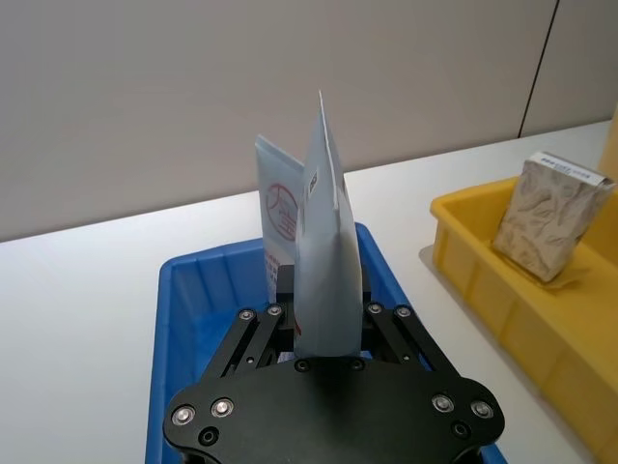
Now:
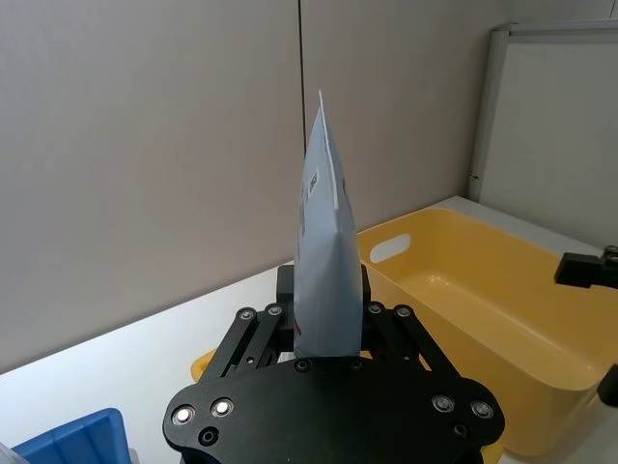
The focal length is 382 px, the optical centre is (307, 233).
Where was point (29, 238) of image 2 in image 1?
[275, 61]
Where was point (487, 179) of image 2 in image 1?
out of view
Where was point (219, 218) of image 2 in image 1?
[442, 75]
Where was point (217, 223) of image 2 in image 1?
[439, 81]
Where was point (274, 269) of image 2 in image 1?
[478, 149]
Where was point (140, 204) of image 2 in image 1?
[374, 41]
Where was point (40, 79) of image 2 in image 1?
out of view
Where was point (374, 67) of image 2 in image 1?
out of view
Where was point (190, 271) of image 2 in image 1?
[399, 131]
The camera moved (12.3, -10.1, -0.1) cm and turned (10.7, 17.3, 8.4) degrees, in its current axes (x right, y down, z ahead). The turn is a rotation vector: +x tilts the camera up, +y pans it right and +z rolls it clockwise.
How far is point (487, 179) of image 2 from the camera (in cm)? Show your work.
In image 1: out of view, so can't triangulate
Depth: about 86.4 cm
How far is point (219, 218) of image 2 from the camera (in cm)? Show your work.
In image 1: (442, 75)
Lens distortion: small
Corrected for the turn = (442, 75) rotated by (-10.7, -17.3, -8.4) degrees = (301, 151)
Parallax in x = 301 - 219 = 82 px
Pixels from centre = 301 - 307 = -6 px
Depth = (focal length * move right - pixels from centre * move ahead) / parallax = (382 * 12.3 - (-6) * (-0.1)) / 82 = (4698.6 - 0.6) / 82 = 4698 / 82 = 57.3 cm
